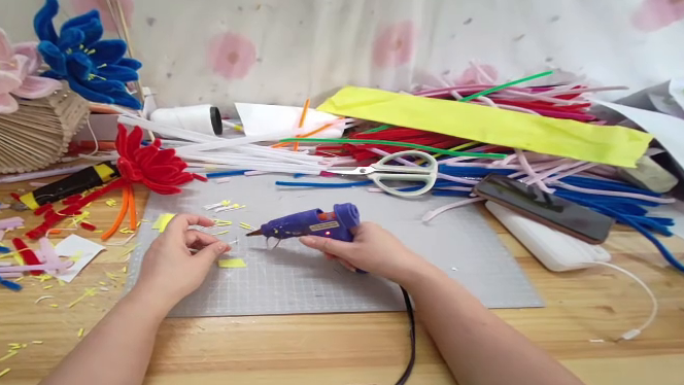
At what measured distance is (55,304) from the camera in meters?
0.253

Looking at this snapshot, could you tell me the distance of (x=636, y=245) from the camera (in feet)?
1.723

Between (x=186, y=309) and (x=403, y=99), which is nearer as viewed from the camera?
(x=186, y=309)

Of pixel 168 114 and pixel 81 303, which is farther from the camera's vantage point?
pixel 168 114

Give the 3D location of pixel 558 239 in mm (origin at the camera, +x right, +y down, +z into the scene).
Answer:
(252, 81, 449)

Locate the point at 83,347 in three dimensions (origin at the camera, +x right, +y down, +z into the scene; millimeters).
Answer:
(-192, 150, 184)

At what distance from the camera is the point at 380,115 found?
578 millimetres

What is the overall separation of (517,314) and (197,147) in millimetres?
499

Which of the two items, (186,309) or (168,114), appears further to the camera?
(168,114)

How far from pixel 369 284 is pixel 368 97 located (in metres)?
0.405

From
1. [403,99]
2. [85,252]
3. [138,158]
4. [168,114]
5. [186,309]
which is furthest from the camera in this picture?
[403,99]

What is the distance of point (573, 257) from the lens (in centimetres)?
43.3

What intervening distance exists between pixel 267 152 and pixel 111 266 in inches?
12.20

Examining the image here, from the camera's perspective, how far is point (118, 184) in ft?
1.350

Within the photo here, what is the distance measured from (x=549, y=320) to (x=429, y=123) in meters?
0.371

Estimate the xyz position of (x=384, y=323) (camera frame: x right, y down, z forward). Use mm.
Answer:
(45, 173, 316)

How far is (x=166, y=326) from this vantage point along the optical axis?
26.1 cm

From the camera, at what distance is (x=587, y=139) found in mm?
523

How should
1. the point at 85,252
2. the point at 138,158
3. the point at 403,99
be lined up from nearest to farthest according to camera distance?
the point at 85,252 < the point at 138,158 < the point at 403,99

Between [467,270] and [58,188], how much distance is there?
534 mm

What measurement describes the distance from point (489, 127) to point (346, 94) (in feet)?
0.727

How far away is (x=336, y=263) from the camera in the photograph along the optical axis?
14.44 inches

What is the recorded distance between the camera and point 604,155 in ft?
1.696
